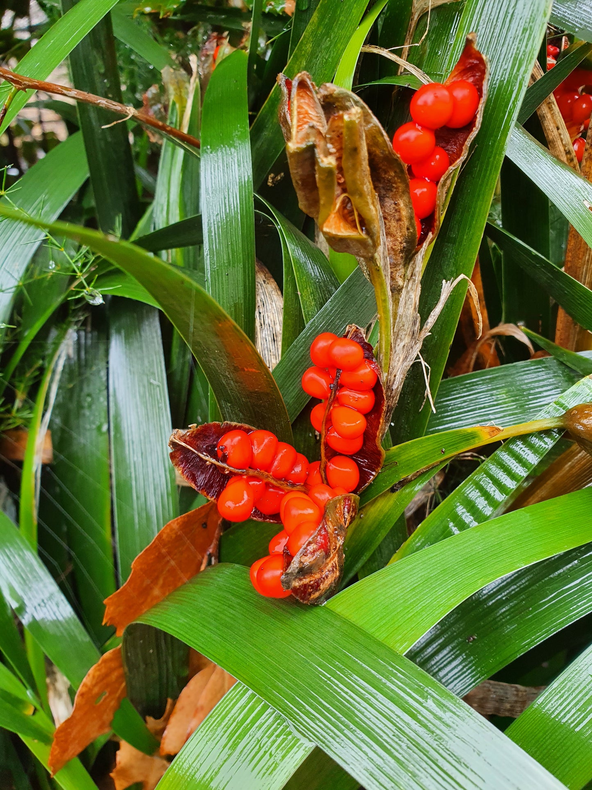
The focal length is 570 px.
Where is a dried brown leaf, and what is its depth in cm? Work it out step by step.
Location: (166, 564)
Edge pixels: (107, 624), (216, 508)
Span in pixels = sqrt((216 - 107)**2 + (624 - 508)**2) = 159 px
Actual span ~ 4.2 cm
Distance from the camera = focal length * actual span / span in pixels = 570 * 4.2 / 159 = 15.1 cm
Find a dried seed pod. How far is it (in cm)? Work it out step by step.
Location: (212, 467)
Edge pixels: (171, 437), (278, 516)
Span in pixels = sqrt((278 - 171)**2 + (516 - 437)**2) = 133 px
Actual span ~ 3.0 cm
Distance from the camera = focal length * actual span / span in pixels = 570 * 3.0 / 133 = 12.9 cm
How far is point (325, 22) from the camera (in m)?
0.161
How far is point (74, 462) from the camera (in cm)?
19.9
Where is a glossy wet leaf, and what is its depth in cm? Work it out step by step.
Location: (230, 193)
Edge pixels: (223, 60), (233, 417)
Span in pixels = sqrt((233 - 223)**2 + (417 - 60)**2) = 357 px
Actual span ~ 9.8 cm
Distance from the camera = focal length * actual span / span in pixels = 570 * 9.8 / 357 = 15.6 cm
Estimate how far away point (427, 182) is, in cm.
12.1
